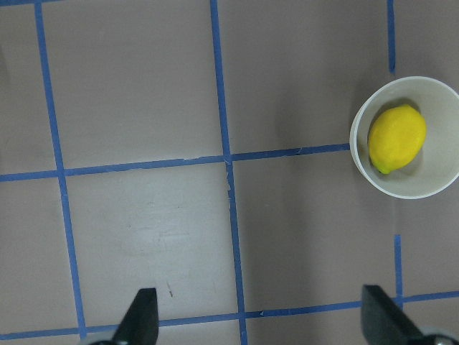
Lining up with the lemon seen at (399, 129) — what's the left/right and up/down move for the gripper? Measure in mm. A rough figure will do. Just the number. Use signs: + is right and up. 198, 83
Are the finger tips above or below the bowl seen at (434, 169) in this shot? below
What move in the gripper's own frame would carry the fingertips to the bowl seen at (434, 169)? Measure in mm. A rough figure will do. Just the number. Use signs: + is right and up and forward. 264, 30, 303
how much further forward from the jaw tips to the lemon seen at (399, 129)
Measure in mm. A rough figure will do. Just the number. 274
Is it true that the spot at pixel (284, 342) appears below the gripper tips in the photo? yes
